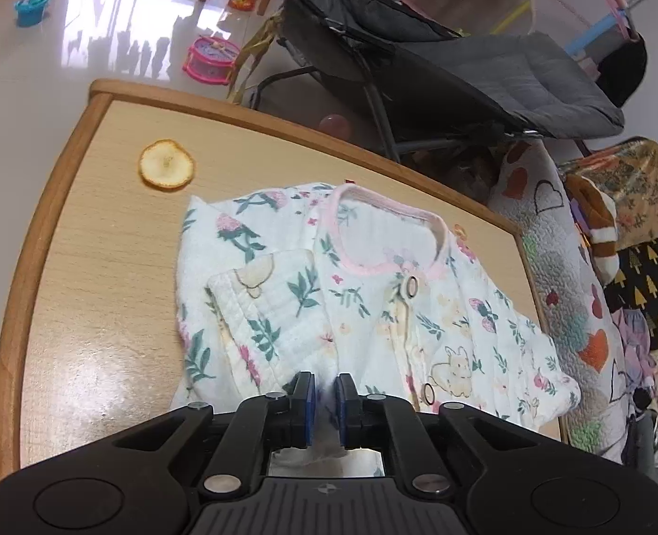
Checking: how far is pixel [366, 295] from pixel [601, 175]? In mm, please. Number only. 1517
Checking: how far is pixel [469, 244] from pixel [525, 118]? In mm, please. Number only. 520
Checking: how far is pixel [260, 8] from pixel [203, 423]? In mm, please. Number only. 1778
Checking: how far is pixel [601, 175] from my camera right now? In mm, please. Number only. 1144
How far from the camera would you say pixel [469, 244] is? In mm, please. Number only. 352
